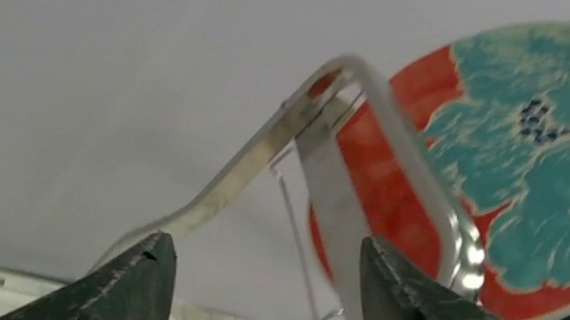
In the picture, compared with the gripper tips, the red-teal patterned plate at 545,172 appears higher.
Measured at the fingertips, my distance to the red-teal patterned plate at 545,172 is 20.1 cm.
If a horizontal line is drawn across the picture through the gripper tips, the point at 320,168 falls above it.
